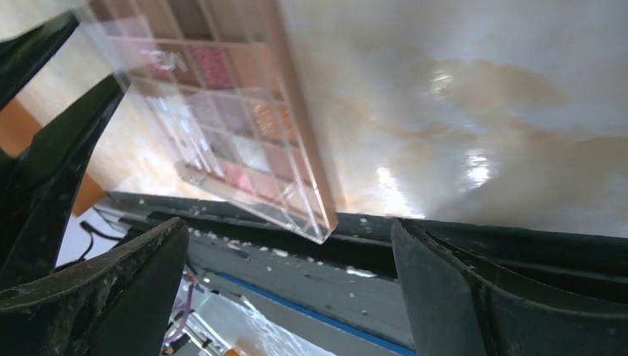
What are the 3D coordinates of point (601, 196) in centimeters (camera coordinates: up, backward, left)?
(-0.4, -7.9, -6.1)

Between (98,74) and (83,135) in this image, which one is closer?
(83,135)

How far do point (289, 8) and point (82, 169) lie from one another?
5.01 inches

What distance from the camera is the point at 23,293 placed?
0.070 meters

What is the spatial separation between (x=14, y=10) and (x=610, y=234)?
0.315 m

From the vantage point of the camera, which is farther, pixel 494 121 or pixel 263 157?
pixel 263 157

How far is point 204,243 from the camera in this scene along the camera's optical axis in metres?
0.324

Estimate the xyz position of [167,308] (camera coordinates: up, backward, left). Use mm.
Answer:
(-44, -121, 50)

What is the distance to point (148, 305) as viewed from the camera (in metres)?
0.106

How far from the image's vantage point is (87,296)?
7.5 cm

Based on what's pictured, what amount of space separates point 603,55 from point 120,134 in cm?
27.8

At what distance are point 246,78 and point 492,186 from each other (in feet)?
0.265

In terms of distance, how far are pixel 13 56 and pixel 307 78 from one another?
124 millimetres

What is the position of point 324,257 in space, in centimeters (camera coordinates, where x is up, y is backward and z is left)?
(-4.2, -19.3, -0.5)

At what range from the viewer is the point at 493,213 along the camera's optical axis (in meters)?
0.100

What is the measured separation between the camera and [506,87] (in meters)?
0.075

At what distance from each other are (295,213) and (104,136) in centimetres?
21.8

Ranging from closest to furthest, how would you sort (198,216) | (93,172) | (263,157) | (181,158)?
(263,157)
(181,158)
(198,216)
(93,172)

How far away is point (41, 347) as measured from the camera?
0.200ft

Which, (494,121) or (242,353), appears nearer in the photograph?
(494,121)

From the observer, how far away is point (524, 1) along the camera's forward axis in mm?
63

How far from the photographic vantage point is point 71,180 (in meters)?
0.157

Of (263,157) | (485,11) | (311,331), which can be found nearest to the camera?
(485,11)
